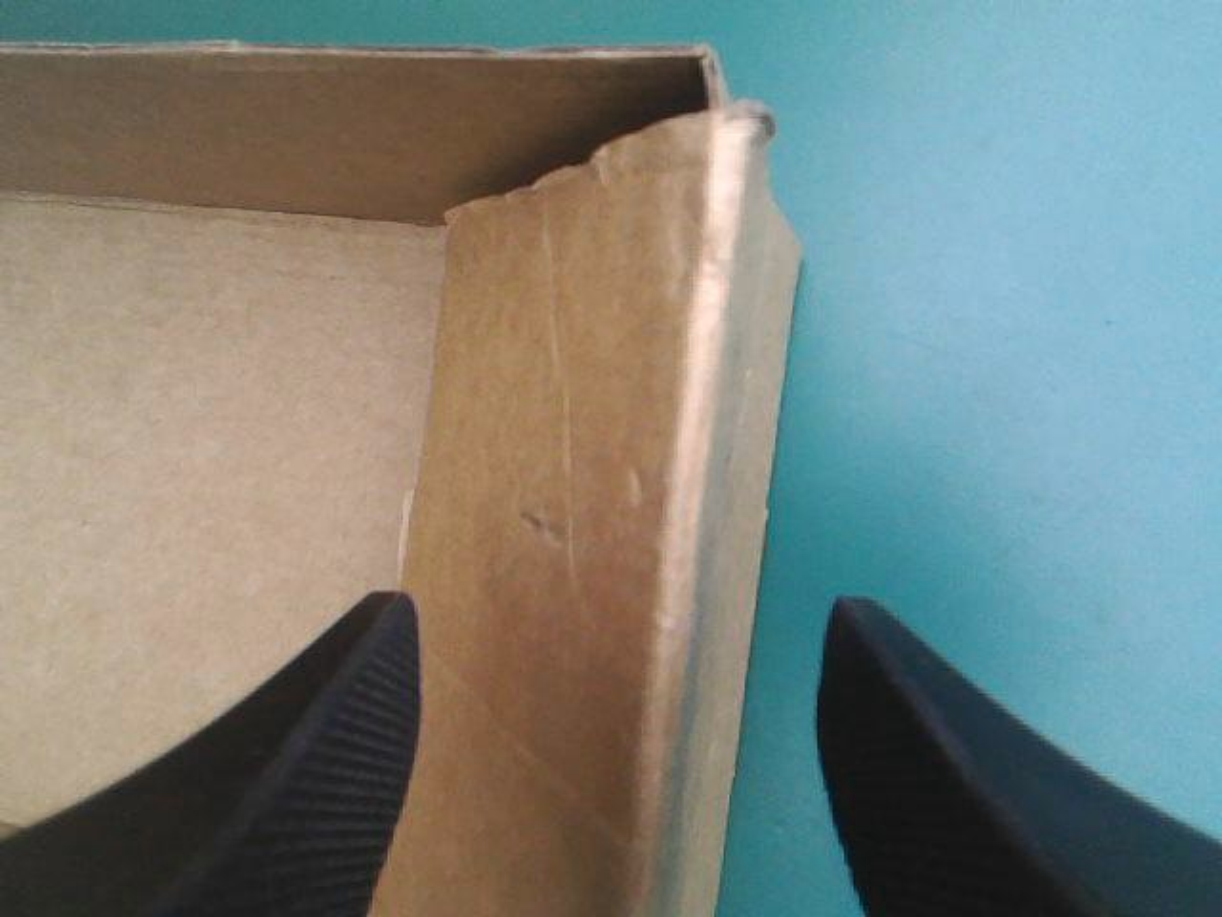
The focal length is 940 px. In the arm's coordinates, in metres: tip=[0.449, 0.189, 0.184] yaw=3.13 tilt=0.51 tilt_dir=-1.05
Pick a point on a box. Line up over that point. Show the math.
Box: at (363, 319)
Spot straight below the gripper: (619, 662)
Gap right in the picture ≈ -0.090 m
Gap up in the picture ≈ 0.062 m
Picture right, in the arm's axes = (cos(yaw), sin(yaw)) = (cos(3.13), sin(3.13)) = (-1.000, 0.012)
Picture up, in the arm's axes = (-sin(yaw), cos(yaw)) = (-0.012, -1.000)
Move = gap right · picture right + gap up · picture up = -0.090 · (-1.000, 0.012) + 0.062 · (-0.012, -1.000) = (0.089, -0.063) m
New position = tip + move = (0.449, 0.189) + (0.089, -0.063) = (0.538, 0.126) m
Distance to move = √(0.089² + (-0.063)²) = 0.109 m
Lined up to begin with (within 0.02 m)? 0.109 ≥ 0.02, so no
